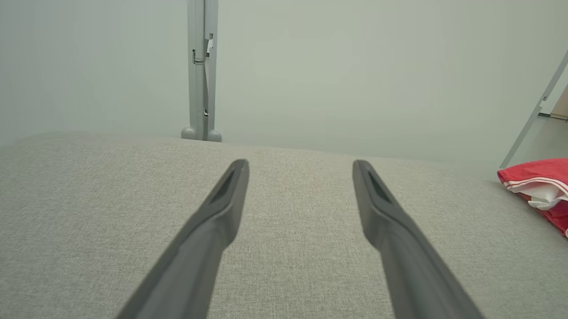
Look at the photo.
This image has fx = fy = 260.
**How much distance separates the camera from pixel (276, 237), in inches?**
Its depth is about 10.9 in.

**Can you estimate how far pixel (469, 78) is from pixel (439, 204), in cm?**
They're about 53.6 cm apart.

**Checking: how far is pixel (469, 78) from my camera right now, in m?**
Around 0.703 m.

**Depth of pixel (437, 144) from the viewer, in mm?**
794 mm, roughly.

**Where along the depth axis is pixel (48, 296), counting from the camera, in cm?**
Roughly 20.0 cm from the viewpoint.

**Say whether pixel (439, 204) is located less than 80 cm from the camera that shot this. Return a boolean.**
true

